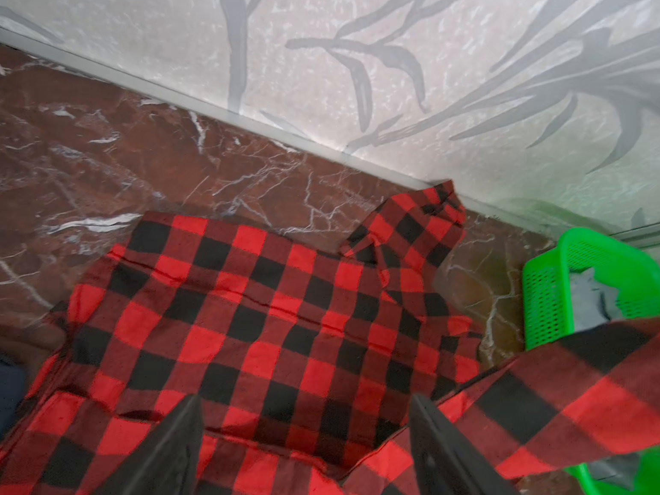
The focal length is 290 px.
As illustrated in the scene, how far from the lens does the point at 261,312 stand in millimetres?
367

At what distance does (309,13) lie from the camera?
323 mm

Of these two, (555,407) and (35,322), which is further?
(35,322)

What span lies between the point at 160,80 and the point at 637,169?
753mm

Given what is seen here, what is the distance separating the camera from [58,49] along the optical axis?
0.378 meters

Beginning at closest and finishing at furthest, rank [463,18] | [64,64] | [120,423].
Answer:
[120,423] < [463,18] < [64,64]

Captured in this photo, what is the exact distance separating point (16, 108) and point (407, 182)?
0.591 m

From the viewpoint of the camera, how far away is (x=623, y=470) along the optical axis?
19.40 inches

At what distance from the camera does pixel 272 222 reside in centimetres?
42.6

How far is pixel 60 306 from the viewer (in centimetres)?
29.7

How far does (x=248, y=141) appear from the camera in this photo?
0.441m

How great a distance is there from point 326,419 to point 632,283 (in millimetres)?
624

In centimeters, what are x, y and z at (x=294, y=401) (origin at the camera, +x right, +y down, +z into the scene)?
(-4.8, 18.8, 37.4)

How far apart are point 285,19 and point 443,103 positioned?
233 millimetres

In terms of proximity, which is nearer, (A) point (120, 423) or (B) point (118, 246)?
(A) point (120, 423)

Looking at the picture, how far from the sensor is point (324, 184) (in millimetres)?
473

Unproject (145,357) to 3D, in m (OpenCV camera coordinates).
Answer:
(-0.204, 0.113, 0.301)

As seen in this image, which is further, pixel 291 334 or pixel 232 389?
pixel 291 334

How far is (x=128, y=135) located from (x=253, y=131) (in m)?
0.178

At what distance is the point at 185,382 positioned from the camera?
1.081 ft

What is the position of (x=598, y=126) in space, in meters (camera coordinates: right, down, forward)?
(0.364, -0.154, 0.425)

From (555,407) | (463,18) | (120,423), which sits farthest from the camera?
(463,18)

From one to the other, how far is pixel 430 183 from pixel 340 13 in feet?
1.124
